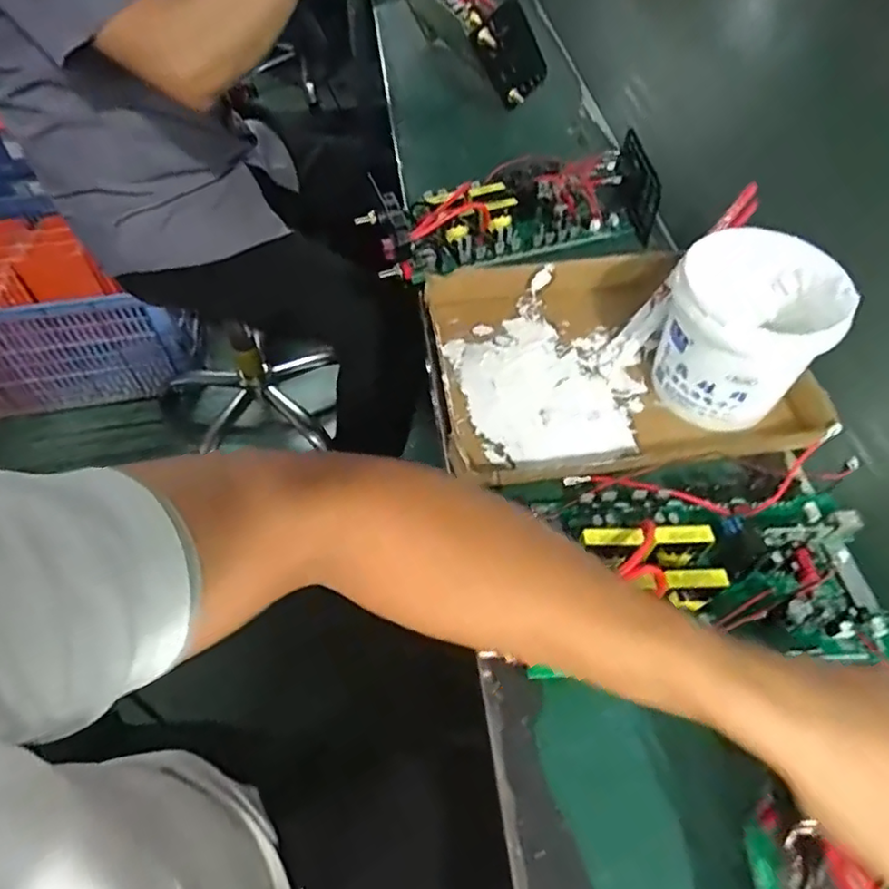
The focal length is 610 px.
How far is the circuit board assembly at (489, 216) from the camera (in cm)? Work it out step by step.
Opposite edges: (377, 245), (659, 182)
Real size ≈ 31.4 cm
Size in pixels = sqrt((659 - 377)^2 + (245 - 182)^2) = 289 px
Depth = focal length * real size / size in pixels = 610 * 31.4 / 289 = 66.3 cm
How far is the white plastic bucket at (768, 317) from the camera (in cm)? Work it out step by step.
Opposite edges: (816, 246), (660, 403)
Real size ≈ 18.2 cm
Size in pixels = sqrt((816 - 660)^2 + (403 - 246)^2) = 221 px
Depth = focal length * real size / size in pixels = 610 * 18.2 / 221 = 50.2 cm
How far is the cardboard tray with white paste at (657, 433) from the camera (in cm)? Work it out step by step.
Opposite edges: (444, 441), (832, 403)
Real size ≈ 35.7 cm
Size in pixels = sqrt((832 - 444)^2 + (441 - 403)^2) = 390 px
Depth = focal length * real size / size in pixels = 610 * 35.7 / 390 = 55.8 cm
